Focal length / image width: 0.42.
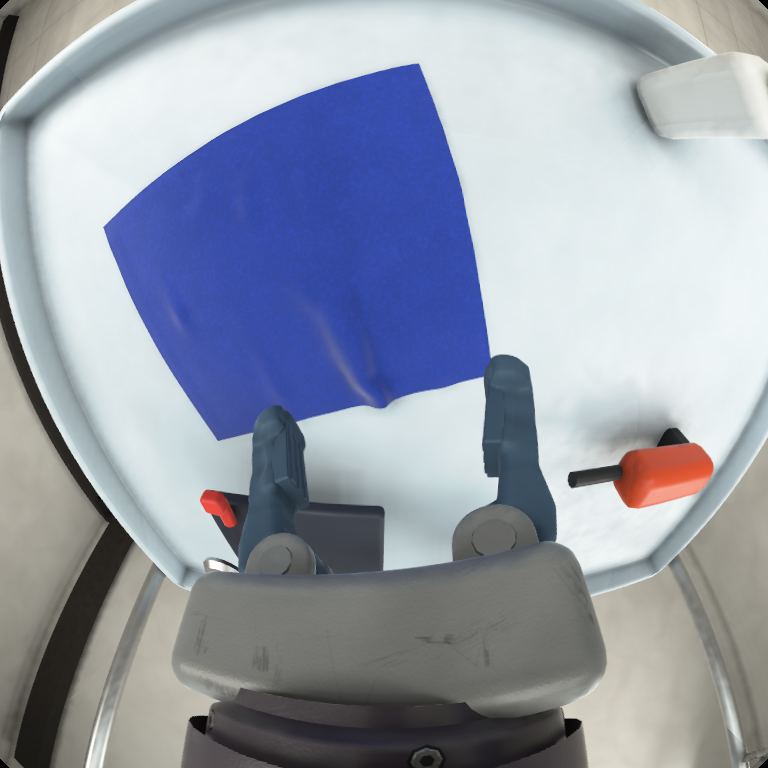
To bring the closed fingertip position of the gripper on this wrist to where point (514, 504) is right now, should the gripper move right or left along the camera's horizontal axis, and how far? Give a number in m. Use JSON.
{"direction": "right", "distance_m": 0.028}

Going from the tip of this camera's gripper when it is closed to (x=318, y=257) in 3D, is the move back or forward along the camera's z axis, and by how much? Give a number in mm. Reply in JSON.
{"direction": "forward", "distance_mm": 82}

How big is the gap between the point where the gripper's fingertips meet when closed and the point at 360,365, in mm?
115

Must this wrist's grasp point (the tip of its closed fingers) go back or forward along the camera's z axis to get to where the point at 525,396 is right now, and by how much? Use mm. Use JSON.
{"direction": "back", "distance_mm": 30}

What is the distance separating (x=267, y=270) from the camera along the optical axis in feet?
0.687

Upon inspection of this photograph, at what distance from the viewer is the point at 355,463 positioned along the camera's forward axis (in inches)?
11.93

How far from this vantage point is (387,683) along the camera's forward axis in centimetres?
2.9

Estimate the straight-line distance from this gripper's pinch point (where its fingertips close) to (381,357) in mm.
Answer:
123

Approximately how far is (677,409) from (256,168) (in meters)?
0.469

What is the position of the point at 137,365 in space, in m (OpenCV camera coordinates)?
(-0.241, -0.018, 0.252)

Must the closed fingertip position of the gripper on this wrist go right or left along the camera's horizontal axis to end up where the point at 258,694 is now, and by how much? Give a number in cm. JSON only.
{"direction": "left", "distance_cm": 1.9}

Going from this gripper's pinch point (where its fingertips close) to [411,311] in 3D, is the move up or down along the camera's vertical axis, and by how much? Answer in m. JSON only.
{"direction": "up", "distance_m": 0.059}

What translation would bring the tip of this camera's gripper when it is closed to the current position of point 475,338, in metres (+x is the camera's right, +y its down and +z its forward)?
(0.067, -0.041, 0.110)

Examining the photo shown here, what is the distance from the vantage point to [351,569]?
28.4 cm

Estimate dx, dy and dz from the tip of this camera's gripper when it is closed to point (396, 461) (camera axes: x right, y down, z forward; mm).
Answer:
(10, 66, 178)

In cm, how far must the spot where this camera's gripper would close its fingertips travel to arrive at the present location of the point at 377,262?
12.2

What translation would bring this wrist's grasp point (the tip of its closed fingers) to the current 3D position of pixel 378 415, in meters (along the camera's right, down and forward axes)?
(-0.006, 0.019, 0.150)

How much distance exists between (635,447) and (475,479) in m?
0.202

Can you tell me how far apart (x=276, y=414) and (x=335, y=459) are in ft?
0.642

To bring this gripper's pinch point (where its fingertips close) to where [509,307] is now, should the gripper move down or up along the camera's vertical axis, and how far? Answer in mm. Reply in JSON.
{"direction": "up", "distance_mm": 63}
